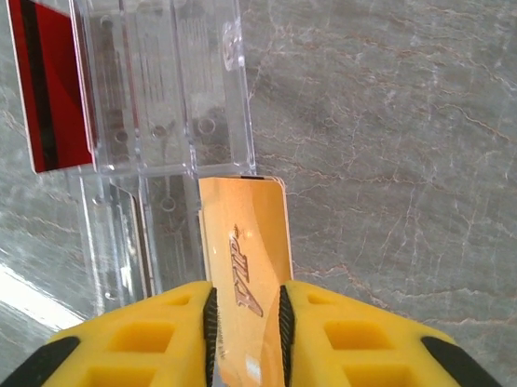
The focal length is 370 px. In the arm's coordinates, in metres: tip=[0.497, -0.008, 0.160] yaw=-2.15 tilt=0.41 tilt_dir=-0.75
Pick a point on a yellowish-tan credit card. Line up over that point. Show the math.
Yellowish-tan credit card: pixel (245, 214)
Spot straight below the gripper: (241, 252)
Gap right in the picture ≈ 0.002 m
Gap up in the picture ≈ 0.014 m
Picture right, in the arm's axes = (cos(yaw), sin(yaw)) = (cos(-2.15), sin(-2.15)) = (-0.547, -0.837)
Picture up, in the arm's axes = (-sin(yaw), cos(yaw)) = (0.837, -0.547)
Move = gap right × picture right + gap up × picture up = 0.002 × (-0.547, -0.837) + 0.014 × (0.837, -0.547) = (0.011, -0.009) m
Target = tip + move = (0.497, -0.008) + (0.011, -0.009) = (0.508, -0.017) m
Distance to move = √(0.011² + (-0.009)²) = 0.014 m
Lined up already (within 0.02 m)? 0.014 < 0.02, so yes
